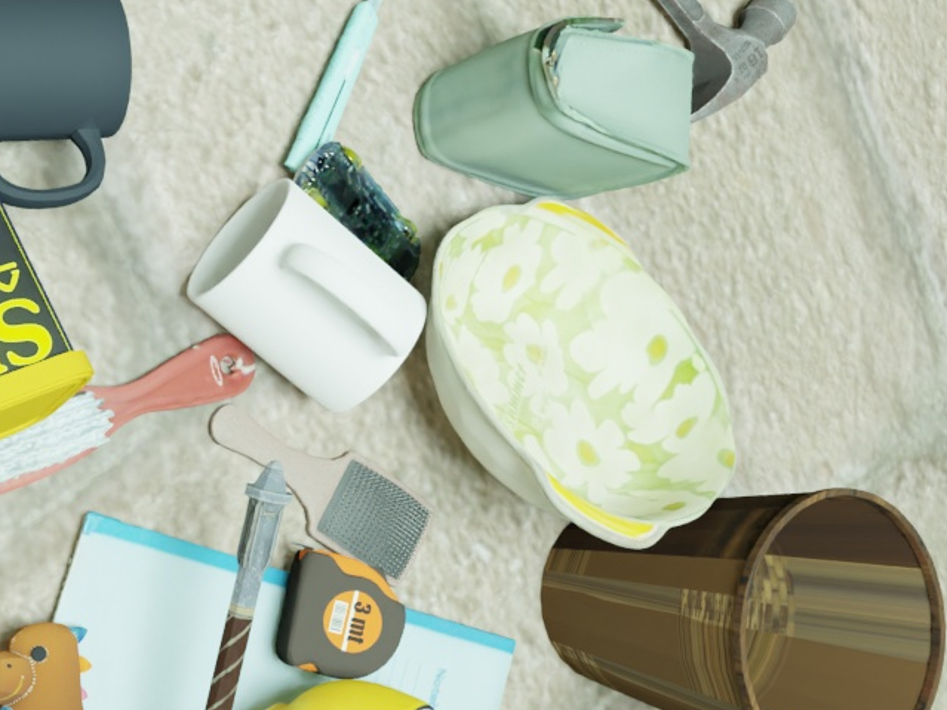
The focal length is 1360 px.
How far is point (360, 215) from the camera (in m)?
0.683
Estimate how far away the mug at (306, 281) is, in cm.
63.9
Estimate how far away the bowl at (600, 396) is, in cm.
70.0
